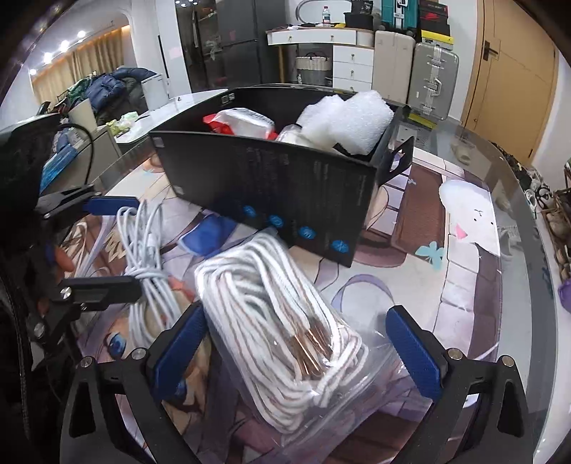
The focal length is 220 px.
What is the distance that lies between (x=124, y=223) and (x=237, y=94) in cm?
18.1

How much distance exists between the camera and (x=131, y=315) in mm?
112

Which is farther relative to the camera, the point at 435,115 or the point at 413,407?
the point at 435,115

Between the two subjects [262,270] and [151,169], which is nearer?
[262,270]

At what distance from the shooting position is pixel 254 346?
0.304 ft

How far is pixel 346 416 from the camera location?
8.3cm

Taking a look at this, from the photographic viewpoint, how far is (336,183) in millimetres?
93

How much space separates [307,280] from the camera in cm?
11.3

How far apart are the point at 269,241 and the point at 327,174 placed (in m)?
0.052

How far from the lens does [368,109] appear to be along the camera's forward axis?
0.105 metres

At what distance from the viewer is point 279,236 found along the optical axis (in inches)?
5.89

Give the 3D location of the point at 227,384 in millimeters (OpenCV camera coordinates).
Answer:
(-37, 73, 97)

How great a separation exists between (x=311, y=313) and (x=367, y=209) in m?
0.055

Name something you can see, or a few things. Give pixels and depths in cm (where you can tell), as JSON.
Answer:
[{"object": "box", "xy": [271, 186], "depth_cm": 11.6}, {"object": "glass table", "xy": [517, 200]}]

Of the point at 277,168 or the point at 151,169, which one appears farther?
the point at 151,169

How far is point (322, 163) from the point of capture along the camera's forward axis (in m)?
0.089

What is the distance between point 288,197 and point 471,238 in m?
0.165

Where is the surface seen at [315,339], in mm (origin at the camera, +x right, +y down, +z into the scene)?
(9, 42, 93)
